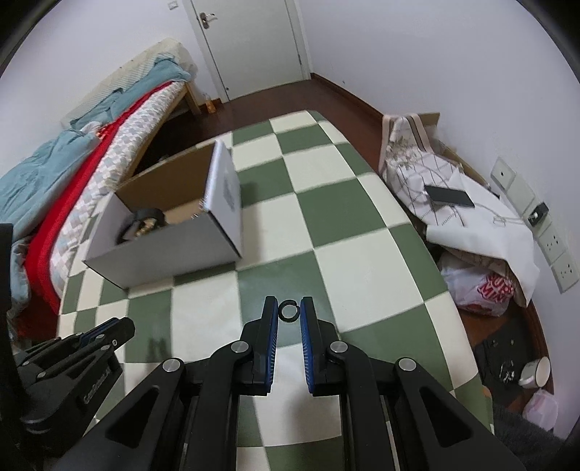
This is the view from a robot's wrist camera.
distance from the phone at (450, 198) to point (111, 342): 695 mm.
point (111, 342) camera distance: 112 mm.
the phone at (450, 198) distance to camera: 474 mm.
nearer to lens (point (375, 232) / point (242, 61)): Point (375, 232).
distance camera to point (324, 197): 235 mm.
